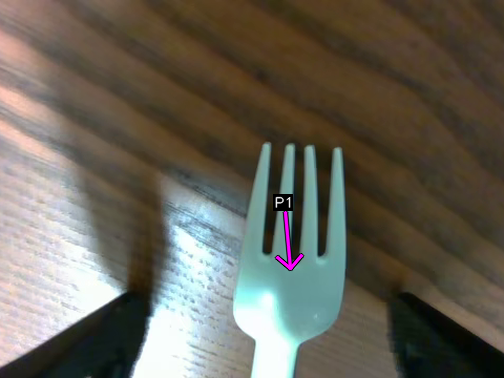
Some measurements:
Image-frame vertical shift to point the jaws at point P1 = up
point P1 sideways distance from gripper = 0.7 cm right
